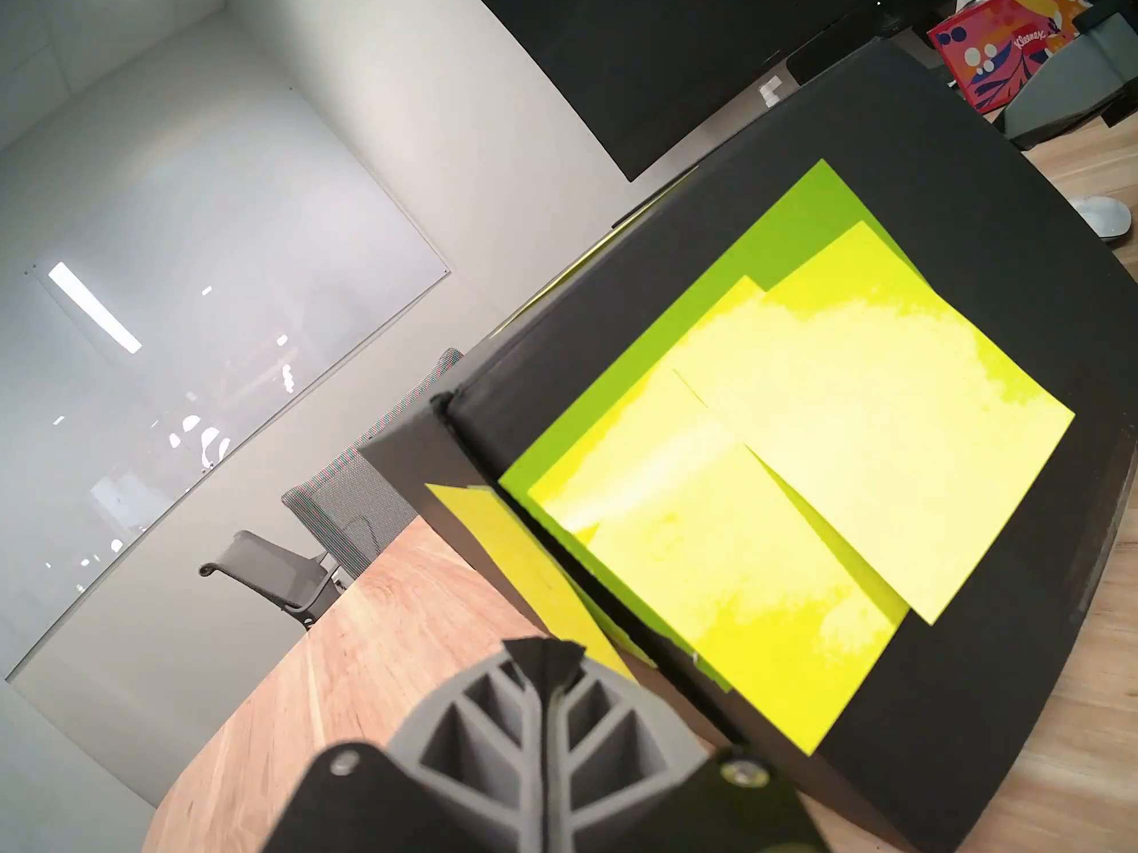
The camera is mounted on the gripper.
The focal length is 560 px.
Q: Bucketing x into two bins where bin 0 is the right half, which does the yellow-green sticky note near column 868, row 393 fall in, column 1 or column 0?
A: Column 0
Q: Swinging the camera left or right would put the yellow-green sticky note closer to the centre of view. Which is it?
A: Right
